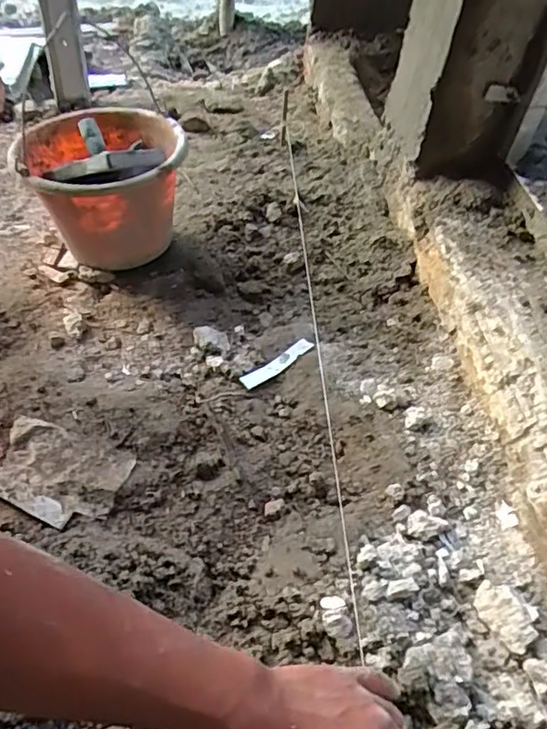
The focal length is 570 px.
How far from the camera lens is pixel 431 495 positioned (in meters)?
0.663

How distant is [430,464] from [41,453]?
45.8cm

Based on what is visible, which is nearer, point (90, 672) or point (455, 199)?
point (90, 672)

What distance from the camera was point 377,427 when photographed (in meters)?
0.730

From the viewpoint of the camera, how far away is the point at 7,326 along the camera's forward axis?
0.804 meters

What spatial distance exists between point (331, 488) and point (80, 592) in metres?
0.393

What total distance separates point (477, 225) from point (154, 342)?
0.498 meters

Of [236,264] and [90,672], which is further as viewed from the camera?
[236,264]

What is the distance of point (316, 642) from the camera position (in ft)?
1.752

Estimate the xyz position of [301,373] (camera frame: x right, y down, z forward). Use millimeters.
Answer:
(38, 12, 771)

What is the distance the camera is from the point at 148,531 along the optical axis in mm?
610

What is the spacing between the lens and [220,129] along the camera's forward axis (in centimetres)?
125.6

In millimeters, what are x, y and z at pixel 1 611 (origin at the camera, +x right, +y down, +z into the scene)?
(-137, 124, 288)

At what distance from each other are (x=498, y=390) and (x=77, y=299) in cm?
58.9

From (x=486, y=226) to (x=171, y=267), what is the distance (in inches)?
18.96

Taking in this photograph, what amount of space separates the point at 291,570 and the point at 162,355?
1.116 feet

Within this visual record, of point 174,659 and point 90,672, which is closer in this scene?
point 90,672

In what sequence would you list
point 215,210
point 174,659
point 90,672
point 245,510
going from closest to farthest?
point 90,672 < point 174,659 < point 245,510 < point 215,210

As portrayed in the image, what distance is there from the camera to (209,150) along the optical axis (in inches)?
46.79

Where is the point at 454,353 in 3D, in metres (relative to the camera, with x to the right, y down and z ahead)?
(0.248, -0.016, 0.785)

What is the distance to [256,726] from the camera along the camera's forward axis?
345mm

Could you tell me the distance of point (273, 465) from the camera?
26.91 inches

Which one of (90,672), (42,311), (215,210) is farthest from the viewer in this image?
(215,210)
